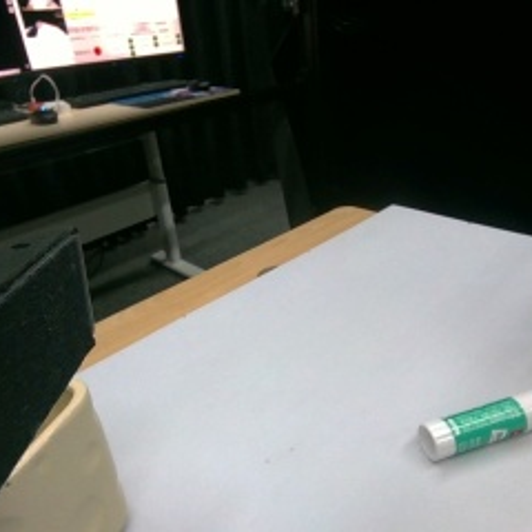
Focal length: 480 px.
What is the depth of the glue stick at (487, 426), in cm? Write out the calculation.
Real size ~ 2.6 cm
Endpoints: (481, 407), (493, 445)
Apparent size = sqrt((493 - 481)**2 + (445 - 407)**2) = 40 px
Depth = focal length * real size / apparent size = 480 * 2.6 / 40 = 31.2 cm
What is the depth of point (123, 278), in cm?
198.4
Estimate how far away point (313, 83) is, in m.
1.471
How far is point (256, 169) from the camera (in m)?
2.793
